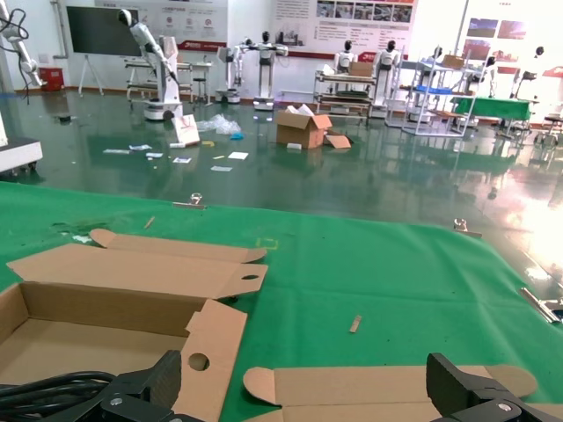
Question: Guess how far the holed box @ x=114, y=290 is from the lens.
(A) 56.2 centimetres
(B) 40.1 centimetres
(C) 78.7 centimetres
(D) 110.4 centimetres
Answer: B

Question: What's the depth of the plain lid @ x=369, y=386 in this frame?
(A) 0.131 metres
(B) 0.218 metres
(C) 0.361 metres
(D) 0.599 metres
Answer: C

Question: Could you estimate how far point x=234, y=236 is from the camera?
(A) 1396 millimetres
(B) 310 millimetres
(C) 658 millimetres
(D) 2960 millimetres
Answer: C

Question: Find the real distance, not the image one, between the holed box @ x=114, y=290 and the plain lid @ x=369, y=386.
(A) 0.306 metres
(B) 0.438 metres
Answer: A

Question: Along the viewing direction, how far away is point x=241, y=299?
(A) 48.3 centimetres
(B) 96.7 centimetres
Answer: A

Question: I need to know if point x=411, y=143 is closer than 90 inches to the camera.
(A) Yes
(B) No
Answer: B

